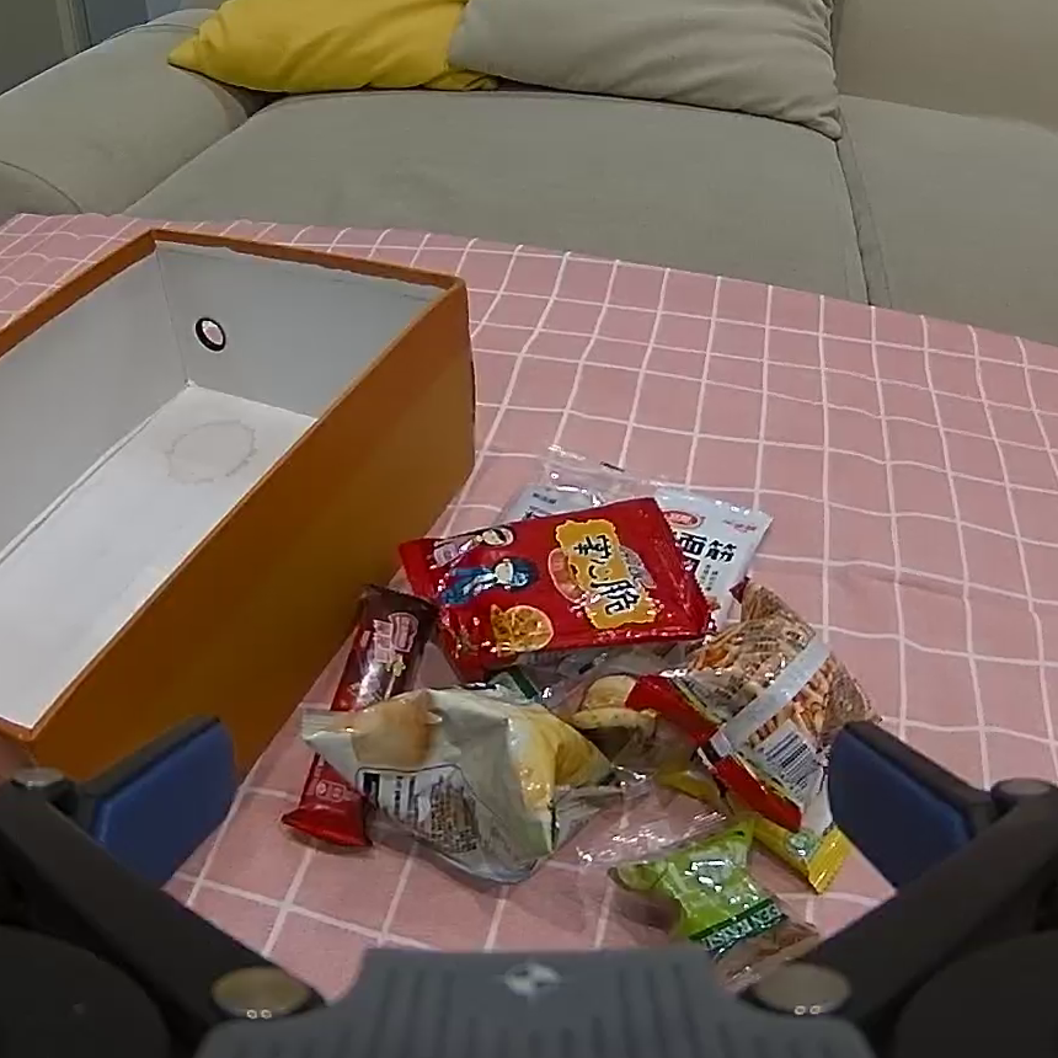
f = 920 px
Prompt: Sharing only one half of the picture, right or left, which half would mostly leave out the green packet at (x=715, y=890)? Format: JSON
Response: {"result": "left"}

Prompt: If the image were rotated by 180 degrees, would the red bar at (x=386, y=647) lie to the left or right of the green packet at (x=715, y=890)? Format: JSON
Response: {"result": "right"}

